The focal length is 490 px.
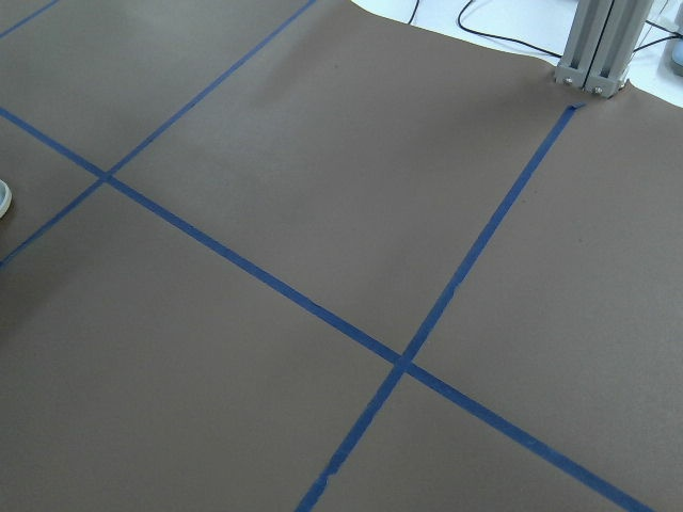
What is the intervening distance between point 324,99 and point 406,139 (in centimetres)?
12.1

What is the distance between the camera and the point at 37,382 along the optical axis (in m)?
0.432

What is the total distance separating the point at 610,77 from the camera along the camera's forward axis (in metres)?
0.511

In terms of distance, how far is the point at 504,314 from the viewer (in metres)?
0.415

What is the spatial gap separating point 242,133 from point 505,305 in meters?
0.352

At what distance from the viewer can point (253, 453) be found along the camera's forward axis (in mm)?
376

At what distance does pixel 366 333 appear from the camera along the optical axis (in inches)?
16.54

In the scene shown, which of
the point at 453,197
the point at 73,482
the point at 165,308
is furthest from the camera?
the point at 453,197

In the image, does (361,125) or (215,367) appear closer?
(215,367)

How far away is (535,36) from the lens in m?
0.780

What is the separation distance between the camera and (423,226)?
0.474 meters

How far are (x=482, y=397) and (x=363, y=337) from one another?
106 millimetres

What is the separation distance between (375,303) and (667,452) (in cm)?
23.9

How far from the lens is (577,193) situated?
47.3 centimetres

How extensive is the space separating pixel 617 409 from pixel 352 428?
0.196 meters

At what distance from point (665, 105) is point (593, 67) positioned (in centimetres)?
8.8

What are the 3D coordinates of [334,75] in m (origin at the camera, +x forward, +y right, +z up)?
(0.616, -0.010, 0.224)

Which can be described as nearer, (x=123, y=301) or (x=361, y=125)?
(x=123, y=301)

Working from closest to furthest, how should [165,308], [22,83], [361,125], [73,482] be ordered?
[73,482], [165,308], [361,125], [22,83]

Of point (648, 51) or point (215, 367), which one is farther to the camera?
point (648, 51)

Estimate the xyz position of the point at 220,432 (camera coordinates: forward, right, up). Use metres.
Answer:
(0.388, -0.096, -0.140)

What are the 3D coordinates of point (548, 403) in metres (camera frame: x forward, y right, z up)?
(0.371, 0.154, -0.113)

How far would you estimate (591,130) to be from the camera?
515 mm
